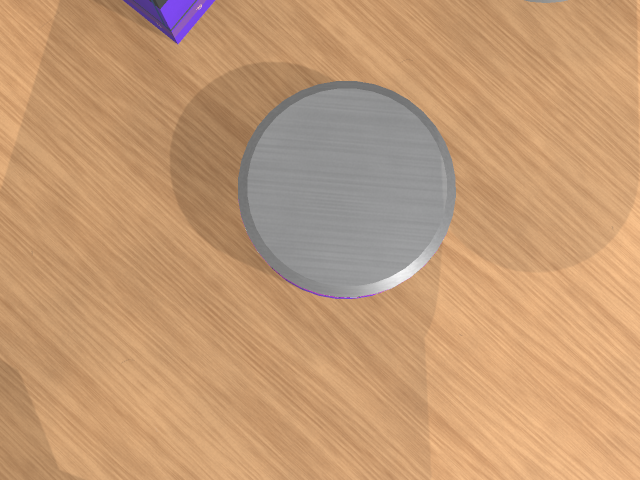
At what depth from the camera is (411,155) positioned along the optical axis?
0.367 m

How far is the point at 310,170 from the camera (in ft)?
1.202

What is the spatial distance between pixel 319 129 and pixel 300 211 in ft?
0.107

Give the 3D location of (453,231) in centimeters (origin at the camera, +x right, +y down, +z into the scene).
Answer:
(5.6, -0.4, 39.9)

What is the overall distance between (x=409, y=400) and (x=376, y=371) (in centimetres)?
1.8

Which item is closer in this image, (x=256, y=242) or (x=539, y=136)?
(x=256, y=242)

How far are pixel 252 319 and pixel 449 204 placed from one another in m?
0.096

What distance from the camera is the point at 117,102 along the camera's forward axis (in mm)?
404

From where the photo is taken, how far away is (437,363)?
395mm

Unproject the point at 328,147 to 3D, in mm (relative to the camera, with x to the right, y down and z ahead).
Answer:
(3, -36, 367)

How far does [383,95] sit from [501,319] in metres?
0.106

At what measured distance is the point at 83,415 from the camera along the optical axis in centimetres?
39.3

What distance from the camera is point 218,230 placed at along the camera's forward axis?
0.399 metres

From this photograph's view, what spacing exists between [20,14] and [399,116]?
17.1cm

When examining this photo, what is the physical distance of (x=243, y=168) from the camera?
1.210ft

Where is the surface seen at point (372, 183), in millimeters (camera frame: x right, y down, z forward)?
(20, -22, 366)

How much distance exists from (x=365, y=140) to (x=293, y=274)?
0.193 ft

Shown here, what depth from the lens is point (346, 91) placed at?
369 mm

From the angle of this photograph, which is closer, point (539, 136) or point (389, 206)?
point (389, 206)

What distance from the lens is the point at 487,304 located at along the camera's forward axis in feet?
1.302

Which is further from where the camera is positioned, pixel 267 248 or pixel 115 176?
pixel 115 176
